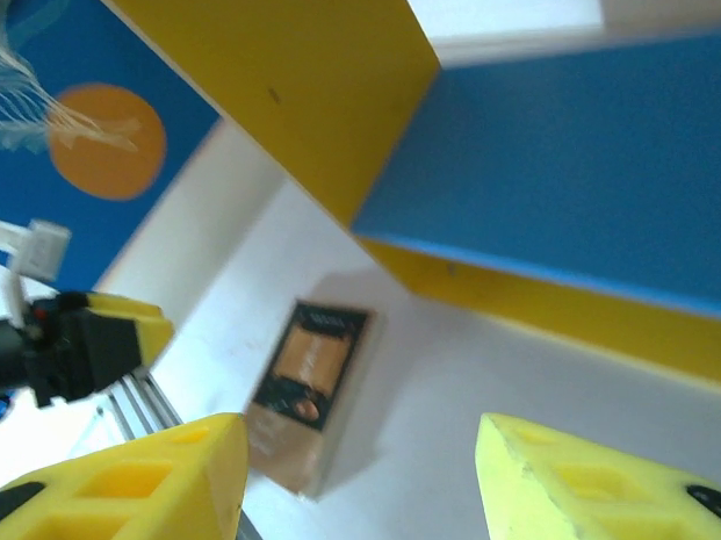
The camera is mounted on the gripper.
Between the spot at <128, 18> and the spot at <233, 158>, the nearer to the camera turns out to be the spot at <128, 18>.
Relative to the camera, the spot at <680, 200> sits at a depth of 26.3 centimeters.
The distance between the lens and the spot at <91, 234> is 67.9 centimeters.
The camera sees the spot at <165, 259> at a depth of 76.4 centimeters.
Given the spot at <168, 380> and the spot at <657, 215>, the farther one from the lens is the spot at <168, 380>.
